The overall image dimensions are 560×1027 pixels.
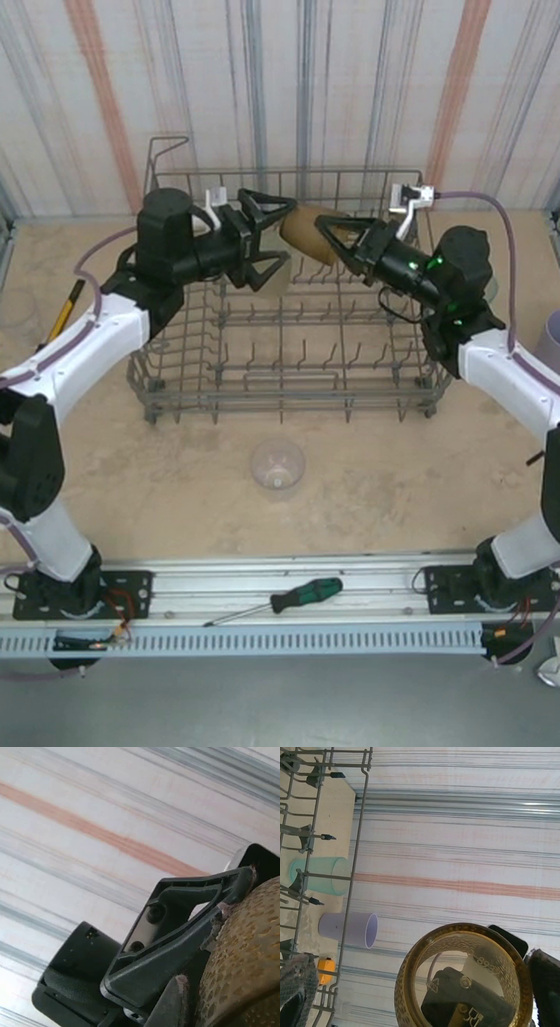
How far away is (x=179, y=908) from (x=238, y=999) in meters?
0.12

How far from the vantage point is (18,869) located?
2.581ft

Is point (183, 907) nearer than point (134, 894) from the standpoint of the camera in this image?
Yes

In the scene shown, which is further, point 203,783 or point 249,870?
point 203,783

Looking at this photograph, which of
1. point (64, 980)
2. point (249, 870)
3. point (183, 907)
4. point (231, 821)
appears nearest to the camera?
point (249, 870)

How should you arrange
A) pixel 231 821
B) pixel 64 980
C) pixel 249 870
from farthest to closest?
1. pixel 231 821
2. pixel 64 980
3. pixel 249 870

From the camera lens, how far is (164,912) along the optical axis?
0.19 m

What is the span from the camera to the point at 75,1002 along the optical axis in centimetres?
26.0

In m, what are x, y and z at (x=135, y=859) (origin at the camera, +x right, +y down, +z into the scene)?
(-0.008, -0.059, 0.773)

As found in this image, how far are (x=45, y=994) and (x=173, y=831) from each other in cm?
56.0

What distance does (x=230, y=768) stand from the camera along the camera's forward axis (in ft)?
2.46

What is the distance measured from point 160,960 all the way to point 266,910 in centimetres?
7.1

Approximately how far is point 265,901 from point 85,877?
2.263ft

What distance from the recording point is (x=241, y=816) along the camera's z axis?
0.76m

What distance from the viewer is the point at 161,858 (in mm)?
769

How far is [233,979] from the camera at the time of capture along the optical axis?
0.247ft

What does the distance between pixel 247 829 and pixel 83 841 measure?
356 millimetres

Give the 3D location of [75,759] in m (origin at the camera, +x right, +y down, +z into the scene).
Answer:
(-0.138, -0.279, 0.796)

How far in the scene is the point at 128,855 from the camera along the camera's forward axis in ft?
2.54

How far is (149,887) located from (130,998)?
0.60 m

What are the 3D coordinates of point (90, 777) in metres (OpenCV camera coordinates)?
(-0.106, -0.239, 0.792)

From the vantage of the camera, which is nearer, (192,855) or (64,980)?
(64,980)

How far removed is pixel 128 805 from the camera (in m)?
0.78
